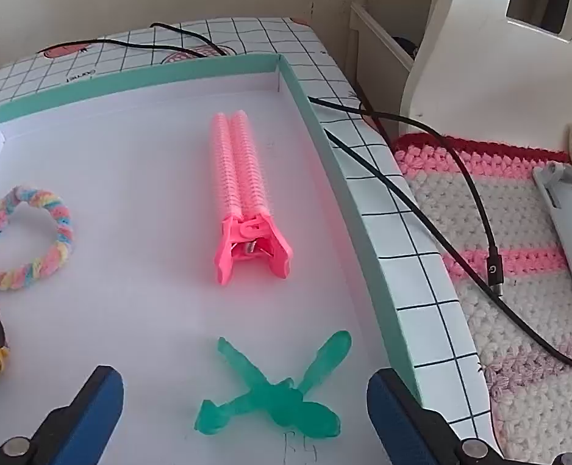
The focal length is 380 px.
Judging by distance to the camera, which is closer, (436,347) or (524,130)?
(436,347)

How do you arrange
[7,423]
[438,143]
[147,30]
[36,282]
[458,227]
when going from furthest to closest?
[147,30] > [438,143] > [458,227] > [36,282] > [7,423]

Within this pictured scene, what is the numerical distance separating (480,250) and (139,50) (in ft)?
1.147

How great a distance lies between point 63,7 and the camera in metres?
0.361

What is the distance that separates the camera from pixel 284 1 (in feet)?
1.411

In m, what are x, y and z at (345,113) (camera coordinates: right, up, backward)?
(0.045, 0.087, -0.264)

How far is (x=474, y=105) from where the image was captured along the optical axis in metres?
0.236

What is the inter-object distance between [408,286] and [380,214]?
0.046 metres

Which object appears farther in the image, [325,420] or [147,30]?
[147,30]

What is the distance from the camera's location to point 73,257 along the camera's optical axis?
0.170m

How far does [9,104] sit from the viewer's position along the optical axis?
21.6 cm

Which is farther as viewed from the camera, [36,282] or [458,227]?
[458,227]

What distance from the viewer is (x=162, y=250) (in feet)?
0.579

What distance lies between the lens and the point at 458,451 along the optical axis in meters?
0.068

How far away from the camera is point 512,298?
0.191 meters

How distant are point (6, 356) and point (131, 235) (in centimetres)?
8.9

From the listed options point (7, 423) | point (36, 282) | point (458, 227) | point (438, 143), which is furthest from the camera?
point (438, 143)

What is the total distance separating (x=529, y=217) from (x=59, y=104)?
356 mm

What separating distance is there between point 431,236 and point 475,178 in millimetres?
80

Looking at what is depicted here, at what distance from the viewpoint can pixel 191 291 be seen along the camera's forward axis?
0.165 m

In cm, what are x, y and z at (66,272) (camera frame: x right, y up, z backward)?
(-10.9, -1.8, -16.4)

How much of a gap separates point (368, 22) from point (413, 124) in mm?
222

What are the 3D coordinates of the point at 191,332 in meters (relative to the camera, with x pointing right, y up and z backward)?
(-0.040, -0.043, -0.153)
